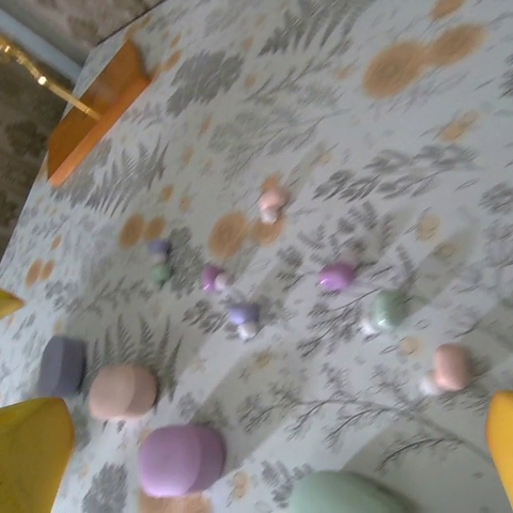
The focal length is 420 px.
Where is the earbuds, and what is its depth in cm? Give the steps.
Position in the image: (336, 279)
Edges: (320, 271), (355, 271)
Apparent span = 355 − 320 = 35 px
Real span ≈ 2.1 cm
Distance = focal length × real span ÷ apparent span = 420 × 2.1 ÷ 35 = 25.2 cm
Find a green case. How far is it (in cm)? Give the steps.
Position in the image: (341, 493)
Edges: (292, 492), (392, 492)
Apparent span = 392 − 292 = 100 px
Real span ≈ 4.8 cm
Distance = focal length × real span ÷ apparent span = 420 × 4.8 ÷ 100 = 20.2 cm
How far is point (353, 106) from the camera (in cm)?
30.4
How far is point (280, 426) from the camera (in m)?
0.25
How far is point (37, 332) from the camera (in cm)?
48.5
